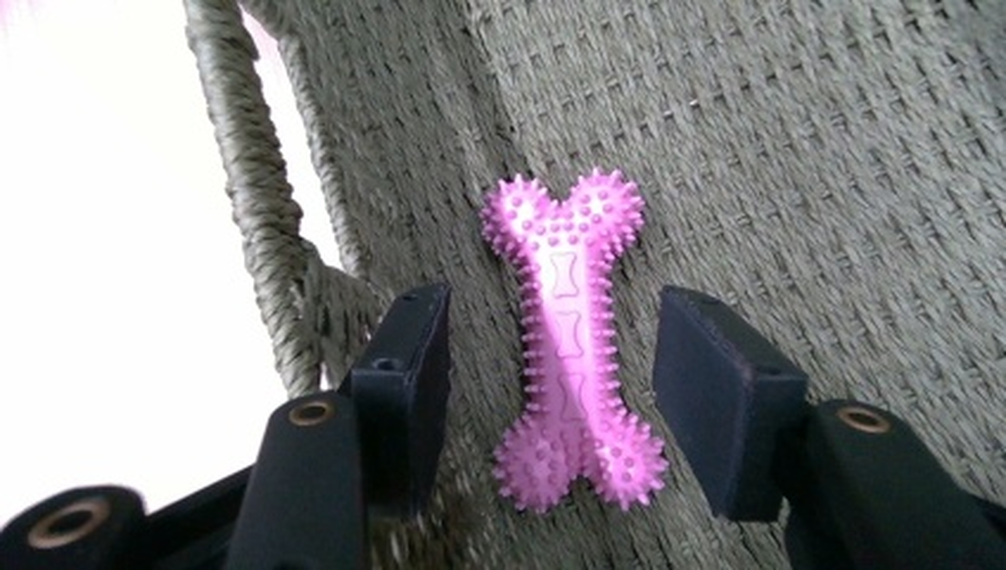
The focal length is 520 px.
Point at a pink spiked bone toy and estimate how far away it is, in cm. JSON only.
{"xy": [577, 435], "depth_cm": 17.1}
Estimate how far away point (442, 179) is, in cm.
21.6
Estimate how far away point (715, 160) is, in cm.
20.1
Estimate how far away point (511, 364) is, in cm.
20.3
